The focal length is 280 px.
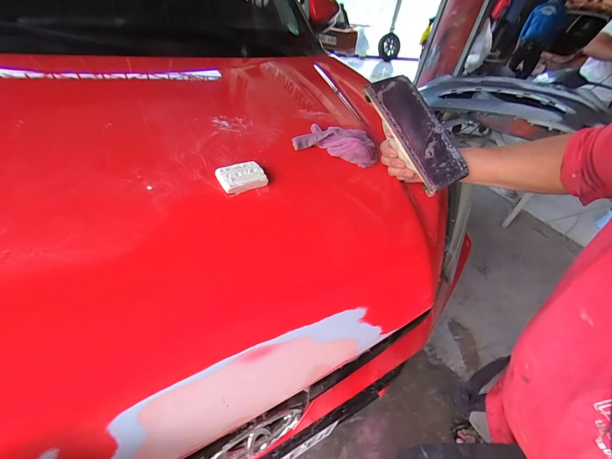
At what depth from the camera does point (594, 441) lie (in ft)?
0.692

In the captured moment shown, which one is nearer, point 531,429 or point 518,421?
point 531,429

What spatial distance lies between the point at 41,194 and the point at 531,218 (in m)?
2.680

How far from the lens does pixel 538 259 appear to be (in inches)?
71.61

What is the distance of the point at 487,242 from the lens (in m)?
1.889

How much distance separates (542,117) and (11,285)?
223.2cm

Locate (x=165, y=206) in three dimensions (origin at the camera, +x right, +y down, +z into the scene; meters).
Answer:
(-0.197, -0.032, 0.386)

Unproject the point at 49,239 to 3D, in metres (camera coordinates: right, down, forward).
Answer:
(-0.305, 0.012, 0.327)

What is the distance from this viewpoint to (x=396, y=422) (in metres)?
1.089

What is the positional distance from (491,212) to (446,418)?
1565 mm

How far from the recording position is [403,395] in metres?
1.162

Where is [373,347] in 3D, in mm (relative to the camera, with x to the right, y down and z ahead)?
(101, 178, 415)

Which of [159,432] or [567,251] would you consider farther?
[567,251]

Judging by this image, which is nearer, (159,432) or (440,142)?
(159,432)

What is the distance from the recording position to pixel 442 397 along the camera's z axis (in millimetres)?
1165

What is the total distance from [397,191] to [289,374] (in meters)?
0.407

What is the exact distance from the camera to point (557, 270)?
171.7 centimetres

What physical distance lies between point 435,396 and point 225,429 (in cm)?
117.0

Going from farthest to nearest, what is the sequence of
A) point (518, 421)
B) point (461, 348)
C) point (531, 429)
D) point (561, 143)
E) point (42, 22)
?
point (461, 348) → point (42, 22) → point (561, 143) → point (518, 421) → point (531, 429)

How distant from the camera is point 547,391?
11.13 inches

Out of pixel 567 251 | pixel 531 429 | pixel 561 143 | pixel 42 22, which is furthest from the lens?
pixel 567 251

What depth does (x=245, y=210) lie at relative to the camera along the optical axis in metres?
0.432

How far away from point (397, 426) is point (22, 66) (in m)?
1.701
